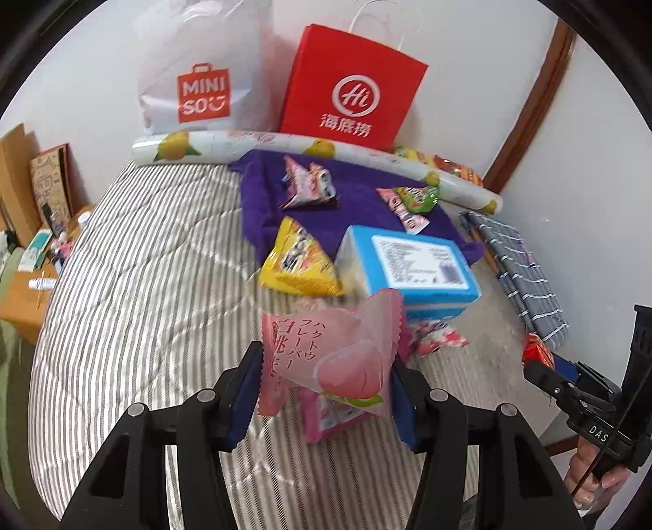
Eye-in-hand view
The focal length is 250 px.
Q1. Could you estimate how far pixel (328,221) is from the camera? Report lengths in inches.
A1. 13.2

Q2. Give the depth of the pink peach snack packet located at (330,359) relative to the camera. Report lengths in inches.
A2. 3.6

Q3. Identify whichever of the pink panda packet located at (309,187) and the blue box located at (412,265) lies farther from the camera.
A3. pink panda packet

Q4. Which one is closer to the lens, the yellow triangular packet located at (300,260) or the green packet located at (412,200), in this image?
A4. yellow triangular packet

